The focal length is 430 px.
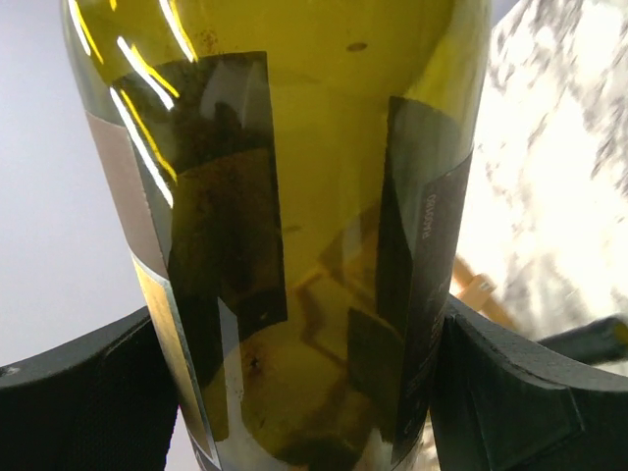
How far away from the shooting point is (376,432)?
87mm

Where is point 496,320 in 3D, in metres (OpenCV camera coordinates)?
(0.169, 0.079, 0.387)

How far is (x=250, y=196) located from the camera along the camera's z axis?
0.200ft

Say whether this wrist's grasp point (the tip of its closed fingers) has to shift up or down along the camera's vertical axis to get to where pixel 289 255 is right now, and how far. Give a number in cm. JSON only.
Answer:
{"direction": "up", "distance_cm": 1.8}

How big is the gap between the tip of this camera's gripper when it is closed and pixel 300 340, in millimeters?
76

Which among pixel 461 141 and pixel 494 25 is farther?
pixel 494 25

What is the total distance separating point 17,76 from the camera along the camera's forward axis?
632 millimetres

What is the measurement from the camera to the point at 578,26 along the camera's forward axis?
0.45 metres

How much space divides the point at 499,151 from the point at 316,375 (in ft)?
1.75

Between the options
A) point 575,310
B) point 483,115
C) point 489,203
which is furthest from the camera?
point 483,115

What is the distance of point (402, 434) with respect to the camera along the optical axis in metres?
0.10

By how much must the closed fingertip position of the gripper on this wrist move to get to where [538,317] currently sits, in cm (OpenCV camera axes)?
(23.4, 6.4, 27.8)

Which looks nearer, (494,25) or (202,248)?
(202,248)

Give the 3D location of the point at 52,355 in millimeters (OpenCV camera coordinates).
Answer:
(-52, 24, 86)

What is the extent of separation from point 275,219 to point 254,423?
45mm

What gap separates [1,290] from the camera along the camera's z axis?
0.54 m

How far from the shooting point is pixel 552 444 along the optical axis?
2.44 inches

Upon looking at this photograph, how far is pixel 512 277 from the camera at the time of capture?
472 mm

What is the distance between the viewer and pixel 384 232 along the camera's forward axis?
6.7cm

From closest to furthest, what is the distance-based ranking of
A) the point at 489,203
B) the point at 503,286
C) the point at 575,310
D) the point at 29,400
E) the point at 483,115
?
1. the point at 29,400
2. the point at 575,310
3. the point at 503,286
4. the point at 489,203
5. the point at 483,115

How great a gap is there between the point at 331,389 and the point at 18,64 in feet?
2.50

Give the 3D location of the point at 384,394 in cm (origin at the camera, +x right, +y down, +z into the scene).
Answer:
(1.4, 3.2, 8.3)

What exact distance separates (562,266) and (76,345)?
1.432 ft

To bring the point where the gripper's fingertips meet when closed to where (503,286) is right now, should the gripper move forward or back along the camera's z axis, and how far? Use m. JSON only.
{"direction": "forward", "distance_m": 0.335}

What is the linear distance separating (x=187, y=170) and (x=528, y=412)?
6.7 centimetres

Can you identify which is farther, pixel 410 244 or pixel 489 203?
pixel 489 203

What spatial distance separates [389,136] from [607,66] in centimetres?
46.5
